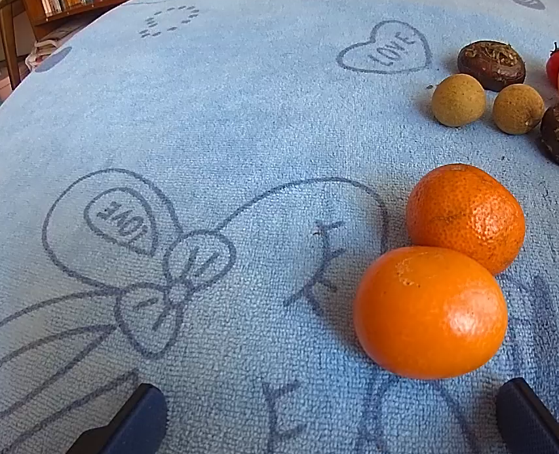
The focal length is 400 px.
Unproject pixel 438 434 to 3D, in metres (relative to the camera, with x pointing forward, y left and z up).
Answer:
(0.092, -0.042, -0.055)

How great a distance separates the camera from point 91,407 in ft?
0.351

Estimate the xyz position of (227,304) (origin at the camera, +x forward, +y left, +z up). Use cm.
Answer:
(12.8, 1.7, -2.5)

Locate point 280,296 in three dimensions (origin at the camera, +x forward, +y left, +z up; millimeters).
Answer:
(128, 0, -22)

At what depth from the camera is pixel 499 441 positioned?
0.285 feet

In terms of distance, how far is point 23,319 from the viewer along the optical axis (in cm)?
13.0

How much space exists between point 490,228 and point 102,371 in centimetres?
12.7

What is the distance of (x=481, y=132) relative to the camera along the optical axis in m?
0.177

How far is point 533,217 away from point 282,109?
12.9 centimetres

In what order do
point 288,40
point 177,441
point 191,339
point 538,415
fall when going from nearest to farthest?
point 538,415 → point 177,441 → point 191,339 → point 288,40

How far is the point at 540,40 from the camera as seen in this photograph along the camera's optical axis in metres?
0.244

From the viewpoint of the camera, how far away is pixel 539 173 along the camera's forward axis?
15.5cm

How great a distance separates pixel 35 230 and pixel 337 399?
15.0 cm

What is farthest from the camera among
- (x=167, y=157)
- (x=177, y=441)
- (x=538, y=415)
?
(x=167, y=157)

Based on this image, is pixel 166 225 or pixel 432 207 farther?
pixel 166 225

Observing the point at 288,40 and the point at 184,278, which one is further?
the point at 288,40

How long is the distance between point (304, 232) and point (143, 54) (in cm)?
21.0

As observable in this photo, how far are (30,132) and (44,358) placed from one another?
17.0 centimetres

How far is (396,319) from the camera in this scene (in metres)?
0.090

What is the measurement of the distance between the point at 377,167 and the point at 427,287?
85 millimetres

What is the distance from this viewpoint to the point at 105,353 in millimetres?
120

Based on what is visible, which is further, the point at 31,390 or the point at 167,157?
the point at 167,157

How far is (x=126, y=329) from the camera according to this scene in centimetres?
12.6
